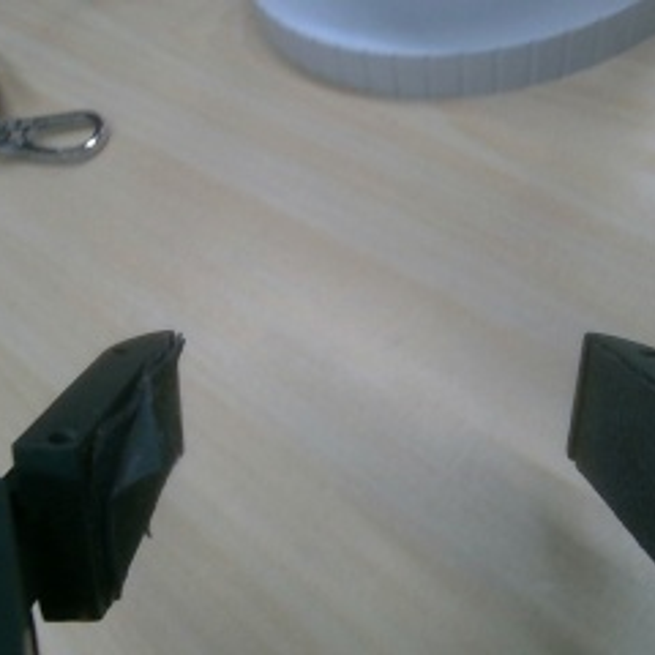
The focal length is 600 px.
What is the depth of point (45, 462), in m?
0.063
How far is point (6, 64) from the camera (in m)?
0.253
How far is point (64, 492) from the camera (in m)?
0.064
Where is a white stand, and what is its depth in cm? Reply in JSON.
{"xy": [408, 47], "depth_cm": 18.5}
